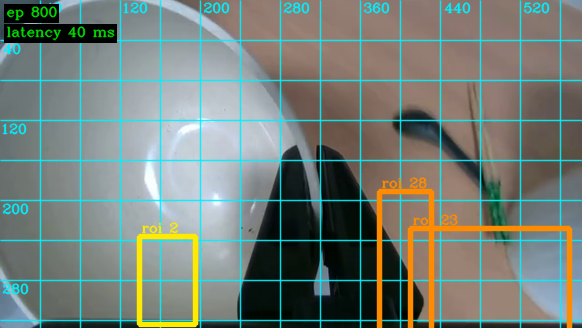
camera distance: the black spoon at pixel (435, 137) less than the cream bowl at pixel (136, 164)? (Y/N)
N.
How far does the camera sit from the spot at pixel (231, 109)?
6.0 in.
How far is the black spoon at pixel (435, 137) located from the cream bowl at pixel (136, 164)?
12.3 in.
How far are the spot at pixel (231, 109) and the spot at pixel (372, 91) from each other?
11.9 in.
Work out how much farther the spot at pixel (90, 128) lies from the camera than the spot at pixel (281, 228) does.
2.6 in.
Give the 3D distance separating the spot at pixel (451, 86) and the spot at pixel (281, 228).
16.3 in.
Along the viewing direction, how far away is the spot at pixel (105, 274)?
5.9 in.
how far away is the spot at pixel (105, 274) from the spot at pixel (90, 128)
2.9 in.
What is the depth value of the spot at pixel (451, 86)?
16.0 in.
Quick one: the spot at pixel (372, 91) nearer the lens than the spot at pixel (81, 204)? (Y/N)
N.
